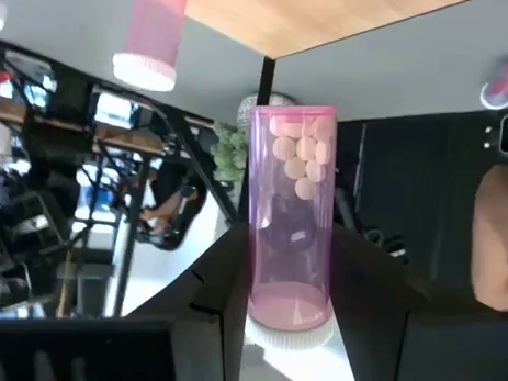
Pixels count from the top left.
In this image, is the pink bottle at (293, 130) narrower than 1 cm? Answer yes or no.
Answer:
no
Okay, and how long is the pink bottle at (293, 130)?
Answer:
6.1 cm
